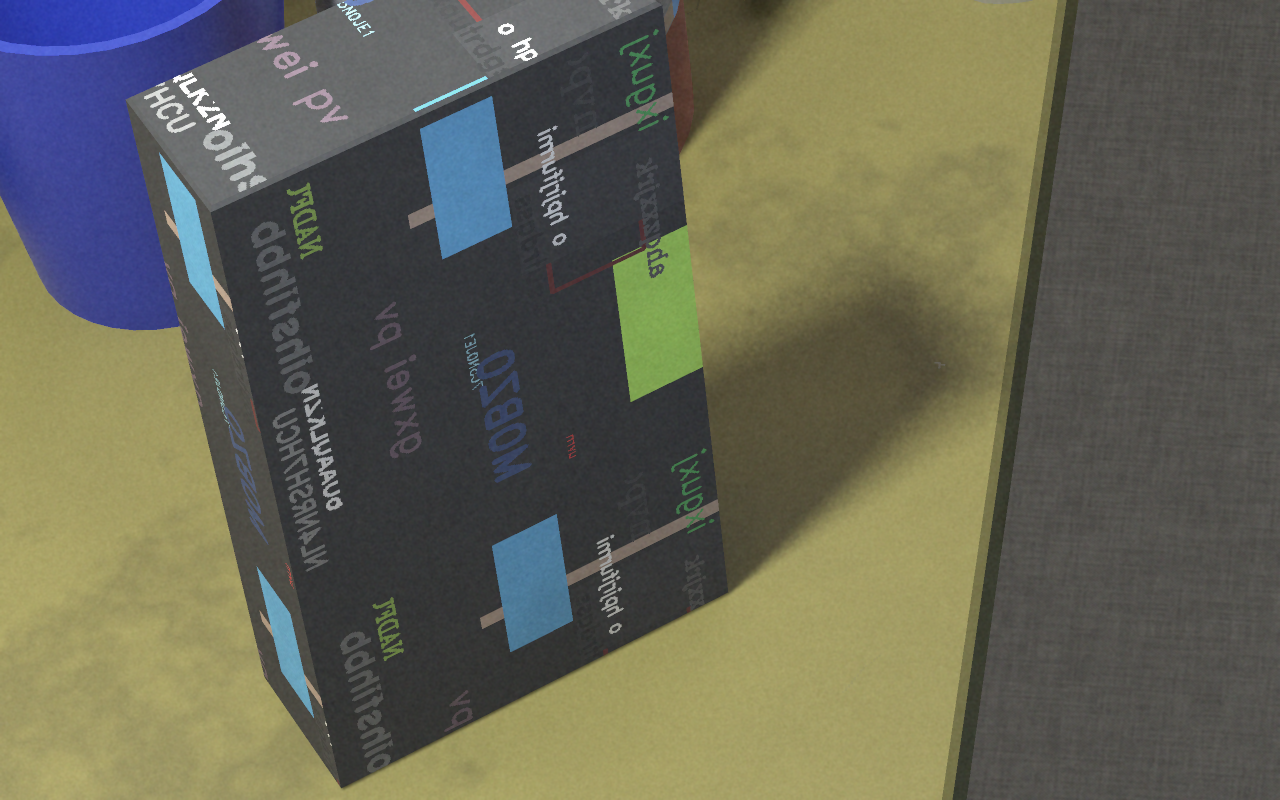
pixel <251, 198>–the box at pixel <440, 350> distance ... 6.9 centimetres
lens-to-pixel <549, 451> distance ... 89.6 centimetres
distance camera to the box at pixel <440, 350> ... 85.9 centimetres
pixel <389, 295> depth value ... 84.1 centimetres
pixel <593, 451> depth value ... 90.3 centimetres
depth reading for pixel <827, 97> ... 106.5 centimetres
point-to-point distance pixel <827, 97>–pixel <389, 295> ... 24.9 centimetres
